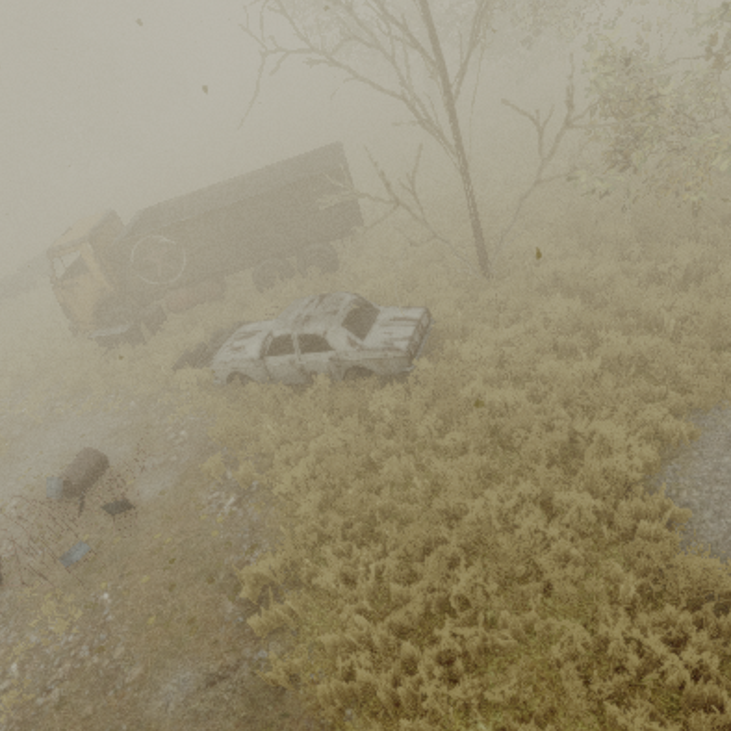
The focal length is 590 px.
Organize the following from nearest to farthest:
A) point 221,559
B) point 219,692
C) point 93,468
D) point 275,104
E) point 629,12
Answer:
point 219,692, point 221,559, point 93,468, point 629,12, point 275,104

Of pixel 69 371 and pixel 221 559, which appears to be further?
pixel 69 371

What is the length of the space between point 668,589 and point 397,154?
19268 millimetres

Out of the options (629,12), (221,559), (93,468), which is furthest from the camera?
(629,12)

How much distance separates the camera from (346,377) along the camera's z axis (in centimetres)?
1154

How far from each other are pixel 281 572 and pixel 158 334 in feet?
30.2

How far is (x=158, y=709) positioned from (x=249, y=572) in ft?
6.15

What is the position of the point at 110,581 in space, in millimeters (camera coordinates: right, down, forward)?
(-3835, 3258, 8472)

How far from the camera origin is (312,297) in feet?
38.4

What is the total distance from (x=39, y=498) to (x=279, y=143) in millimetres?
25474

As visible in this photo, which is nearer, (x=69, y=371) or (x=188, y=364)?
(x=188, y=364)

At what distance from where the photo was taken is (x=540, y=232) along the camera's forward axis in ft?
45.1

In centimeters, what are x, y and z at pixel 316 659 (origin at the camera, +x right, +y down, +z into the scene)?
(-57, 339, 643)

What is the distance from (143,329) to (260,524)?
28.7 ft

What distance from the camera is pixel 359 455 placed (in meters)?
9.12

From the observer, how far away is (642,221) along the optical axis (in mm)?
12302

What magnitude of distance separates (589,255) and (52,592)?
11.4 meters

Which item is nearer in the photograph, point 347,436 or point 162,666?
point 162,666

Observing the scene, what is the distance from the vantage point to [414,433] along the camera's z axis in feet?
30.4

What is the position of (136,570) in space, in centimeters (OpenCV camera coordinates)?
(-345, 310, 852)

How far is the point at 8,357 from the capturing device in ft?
55.9
